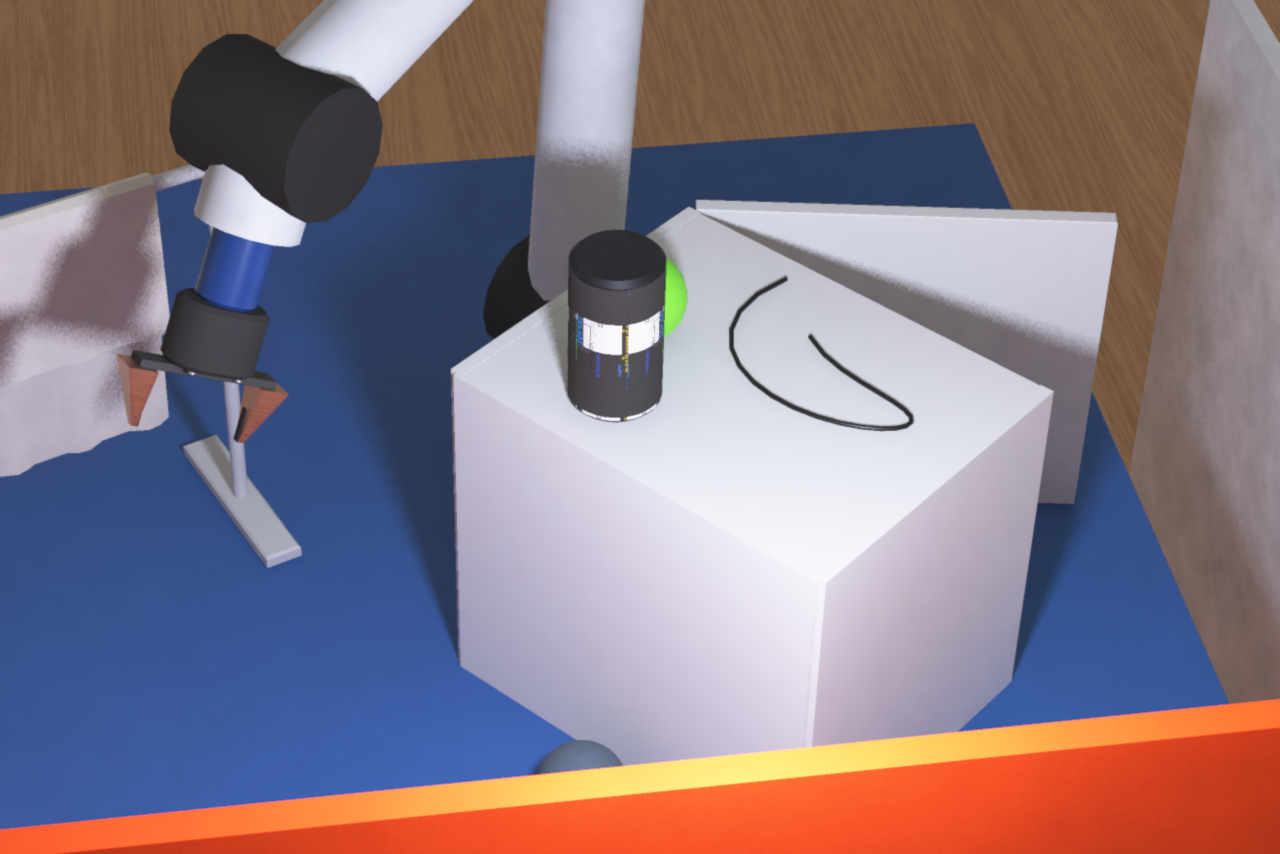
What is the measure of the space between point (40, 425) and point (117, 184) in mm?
220

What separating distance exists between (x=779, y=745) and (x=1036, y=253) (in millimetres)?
462

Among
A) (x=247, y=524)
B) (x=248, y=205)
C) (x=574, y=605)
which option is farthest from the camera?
(x=247, y=524)

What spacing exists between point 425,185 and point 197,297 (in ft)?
2.60

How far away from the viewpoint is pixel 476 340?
2.53m

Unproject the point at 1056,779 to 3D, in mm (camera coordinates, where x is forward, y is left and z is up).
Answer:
(1541, -221, -187)

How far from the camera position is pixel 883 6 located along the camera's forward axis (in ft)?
15.02

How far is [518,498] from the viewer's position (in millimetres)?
2059

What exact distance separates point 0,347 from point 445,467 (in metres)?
0.42

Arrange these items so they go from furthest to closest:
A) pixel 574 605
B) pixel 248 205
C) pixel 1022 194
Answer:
1. pixel 1022 194
2. pixel 574 605
3. pixel 248 205

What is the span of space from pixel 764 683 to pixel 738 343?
25.5 cm

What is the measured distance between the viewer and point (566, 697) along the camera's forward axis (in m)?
2.15

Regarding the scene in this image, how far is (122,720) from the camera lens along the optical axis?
217.0 cm

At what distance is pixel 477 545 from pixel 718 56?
2.44 meters

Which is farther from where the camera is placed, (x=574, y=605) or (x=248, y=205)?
(x=574, y=605)

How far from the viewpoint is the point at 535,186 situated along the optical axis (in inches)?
88.20

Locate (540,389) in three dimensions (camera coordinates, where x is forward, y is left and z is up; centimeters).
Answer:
(202.8, 7.0, 2.6)

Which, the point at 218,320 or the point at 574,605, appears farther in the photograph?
the point at 574,605

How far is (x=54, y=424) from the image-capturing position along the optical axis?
7.290 ft

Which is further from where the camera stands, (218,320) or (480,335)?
(480,335)

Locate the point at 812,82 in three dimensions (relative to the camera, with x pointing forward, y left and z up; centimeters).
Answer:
(440.6, -26.2, 52.3)

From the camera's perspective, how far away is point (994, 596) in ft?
6.95

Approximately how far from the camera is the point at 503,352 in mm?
2058
